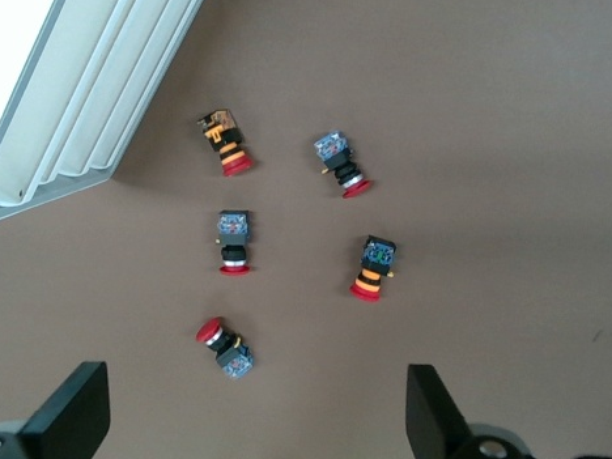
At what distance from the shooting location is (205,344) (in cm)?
67.3

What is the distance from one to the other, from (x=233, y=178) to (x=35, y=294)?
32.0 centimetres

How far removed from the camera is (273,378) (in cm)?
69.8

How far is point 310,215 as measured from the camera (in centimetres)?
64.0

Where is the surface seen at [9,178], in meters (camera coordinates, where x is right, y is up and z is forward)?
(-0.238, 0.041, 0.395)

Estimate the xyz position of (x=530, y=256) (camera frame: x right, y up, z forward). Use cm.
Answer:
(28.0, -3.4, 64.4)

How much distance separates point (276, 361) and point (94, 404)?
1.848 feet

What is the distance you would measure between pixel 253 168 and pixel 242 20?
0.580ft

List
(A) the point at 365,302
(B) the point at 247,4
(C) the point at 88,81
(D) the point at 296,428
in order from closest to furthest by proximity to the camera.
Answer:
(C) the point at 88,81
(B) the point at 247,4
(A) the point at 365,302
(D) the point at 296,428

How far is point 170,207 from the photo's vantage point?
644 mm

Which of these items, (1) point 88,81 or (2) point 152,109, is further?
(2) point 152,109

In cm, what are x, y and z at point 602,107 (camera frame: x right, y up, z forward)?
(34.8, 14.3, 59.7)

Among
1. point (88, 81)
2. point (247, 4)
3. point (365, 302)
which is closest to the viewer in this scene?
point (88, 81)

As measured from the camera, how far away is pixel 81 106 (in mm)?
443

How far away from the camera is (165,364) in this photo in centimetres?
69.9

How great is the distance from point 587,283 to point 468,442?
62.7cm

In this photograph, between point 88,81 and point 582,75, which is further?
point 582,75

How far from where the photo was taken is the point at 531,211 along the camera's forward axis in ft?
2.067

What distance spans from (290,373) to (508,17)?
52.0cm

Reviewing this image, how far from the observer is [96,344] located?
2.281ft

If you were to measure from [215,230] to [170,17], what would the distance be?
0.261 meters

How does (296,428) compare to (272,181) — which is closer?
(272,181)

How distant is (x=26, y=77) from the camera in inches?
13.00
